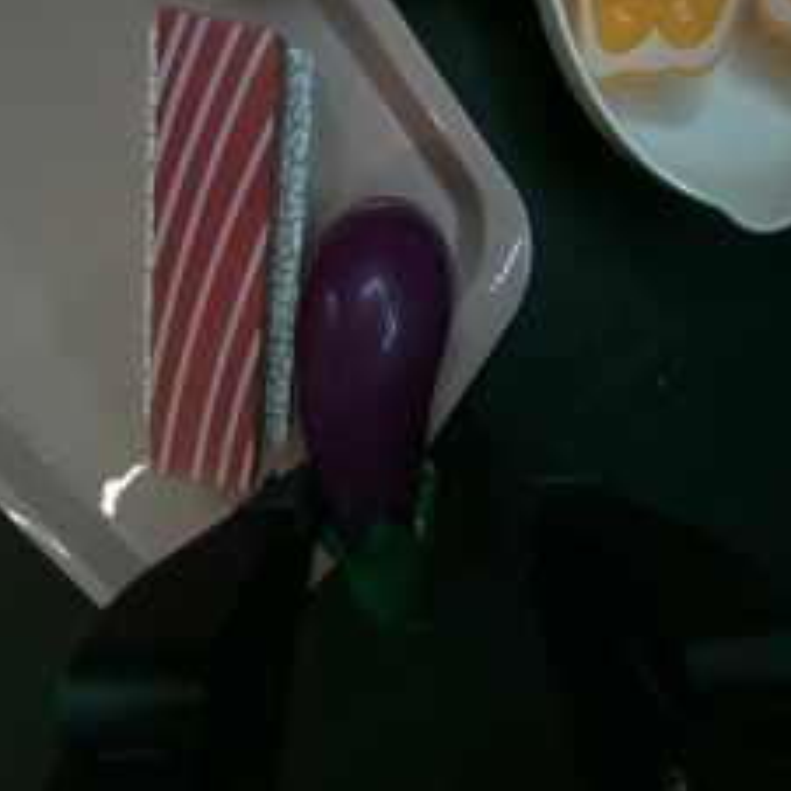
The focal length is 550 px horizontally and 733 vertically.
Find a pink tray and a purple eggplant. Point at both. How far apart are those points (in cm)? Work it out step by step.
Pink tray: at (75, 390), depth ≈ 16.9 cm
Purple eggplant: at (379, 327), depth ≈ 12.2 cm
Gap across the image ≈ 9.5 cm
Depth gap = 16.9 - 12.2 = 4.7 cm
Straight-line distance = √(gap across the image² + depth gap²) = √(9.5² + 4.7²) = 10.6 cm
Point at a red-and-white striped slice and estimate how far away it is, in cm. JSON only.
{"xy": [222, 243], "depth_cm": 12.1}
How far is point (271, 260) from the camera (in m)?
0.13
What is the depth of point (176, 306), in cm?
12.4
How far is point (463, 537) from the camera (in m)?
0.17
